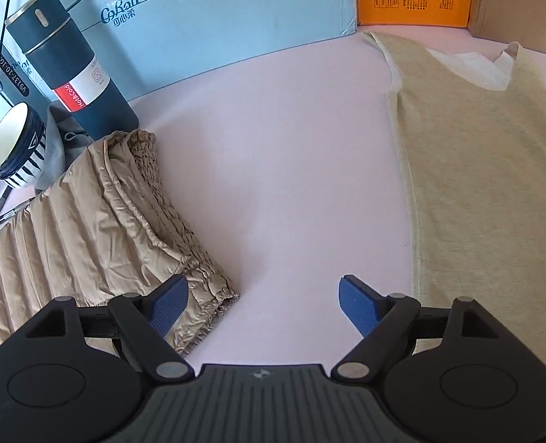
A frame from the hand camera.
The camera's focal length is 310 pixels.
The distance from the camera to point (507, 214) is twenty-three centimetres.
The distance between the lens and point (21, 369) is five centimetres.
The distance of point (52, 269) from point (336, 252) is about twenty-seven centimetres.
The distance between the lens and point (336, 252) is twenty-five centimetres.
